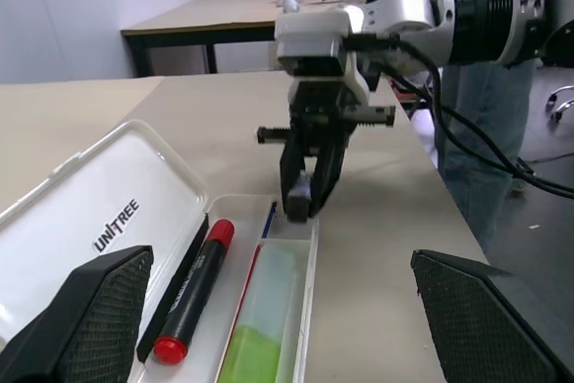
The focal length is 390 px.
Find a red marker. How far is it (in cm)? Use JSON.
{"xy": [173, 340], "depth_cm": 20.8}
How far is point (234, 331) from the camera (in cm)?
21.2
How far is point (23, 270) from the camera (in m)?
0.18
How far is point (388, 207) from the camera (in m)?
0.32
